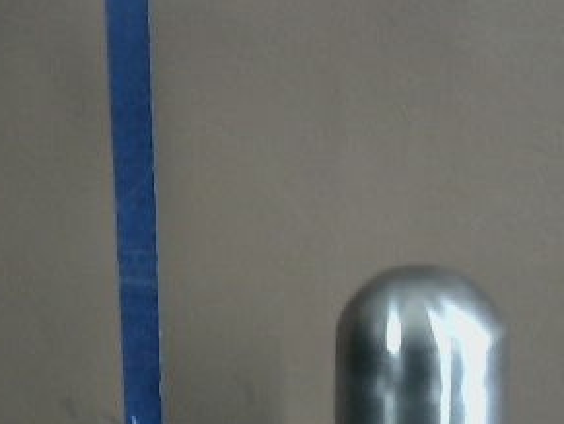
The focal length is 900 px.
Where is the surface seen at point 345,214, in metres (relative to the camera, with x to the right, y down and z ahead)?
(0.014, 0.001, 0.195)

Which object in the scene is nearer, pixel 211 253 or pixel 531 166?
pixel 531 166

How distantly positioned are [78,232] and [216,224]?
33mm

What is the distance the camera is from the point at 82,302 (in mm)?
217

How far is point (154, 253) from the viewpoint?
20.9cm

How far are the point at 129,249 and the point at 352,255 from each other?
0.170 ft

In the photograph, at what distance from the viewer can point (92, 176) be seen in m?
0.21

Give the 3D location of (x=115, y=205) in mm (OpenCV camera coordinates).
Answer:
(-37, -2, 208)

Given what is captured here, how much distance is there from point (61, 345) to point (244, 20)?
0.296 ft

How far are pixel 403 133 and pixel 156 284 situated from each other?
0.07 metres

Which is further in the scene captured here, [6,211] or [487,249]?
[6,211]

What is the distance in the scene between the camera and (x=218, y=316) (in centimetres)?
20.9

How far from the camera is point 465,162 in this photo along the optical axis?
0.19 meters

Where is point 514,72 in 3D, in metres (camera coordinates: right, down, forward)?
(0.047, -0.028, 0.179)

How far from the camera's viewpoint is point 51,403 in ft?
0.74

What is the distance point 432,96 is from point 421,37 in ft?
0.04

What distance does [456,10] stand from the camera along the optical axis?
0.587 ft

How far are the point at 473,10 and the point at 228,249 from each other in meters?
0.07

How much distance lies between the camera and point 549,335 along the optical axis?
0.19 m

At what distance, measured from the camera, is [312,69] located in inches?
7.44
